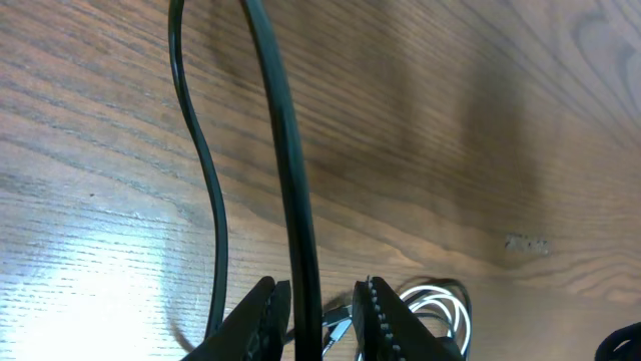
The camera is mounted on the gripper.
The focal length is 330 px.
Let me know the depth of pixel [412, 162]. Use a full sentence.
The estimated depth of pixel [412, 162] from the camera is 0.259 m.
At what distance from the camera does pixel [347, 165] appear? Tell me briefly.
The camera depth at pixel [347, 165] is 0.235 m.
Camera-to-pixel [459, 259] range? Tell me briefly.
The camera sees pixel [459, 259] at a depth of 0.307 m.
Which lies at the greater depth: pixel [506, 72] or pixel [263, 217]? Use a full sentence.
Of pixel [506, 72] and pixel [263, 217], the more remote from the camera is pixel [506, 72].
